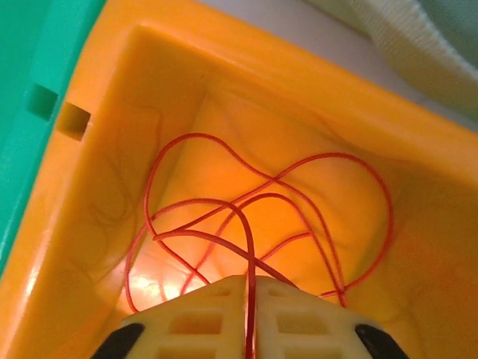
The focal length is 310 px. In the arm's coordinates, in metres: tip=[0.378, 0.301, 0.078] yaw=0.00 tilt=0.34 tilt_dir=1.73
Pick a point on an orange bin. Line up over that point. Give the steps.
Orange bin: at (439, 226)
Going straight down, the gripper lands at: (256, 235)
Error right in the image ≈ 0.061 m
Error up in the image ≈ 0.017 m
Image right, in the arm's axes = (cos(yaw), sin(yaw)) = (cos(0.00), sin(0.00)) = (1.000, 0.000)
Image up, in the arm's axes = (-sin(yaw), cos(yaw)) = (0.000, 1.000)
Move = error right × image right + error up × image up = 0.061 × (1.000, 0.000) + 0.017 × (0.000, 1.000) = (0.061, 0.017) m
New position = tip + move = (0.378, 0.301) + (0.061, 0.017) = (0.439, 0.318) m
Length of the move = √(0.061² + 0.017²) = 0.063 m
Lined up to begin with (within 0.02 m)? 0.063 ≥ 0.02, so no
